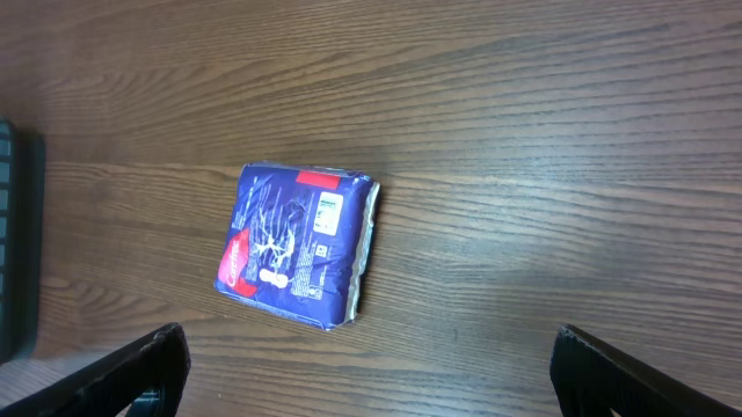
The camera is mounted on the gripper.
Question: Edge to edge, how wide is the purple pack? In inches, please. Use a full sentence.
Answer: Width-wise, the purple pack comes in at 4.9 inches.

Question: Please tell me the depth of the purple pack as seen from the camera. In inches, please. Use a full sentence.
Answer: The depth of the purple pack is 12.0 inches.

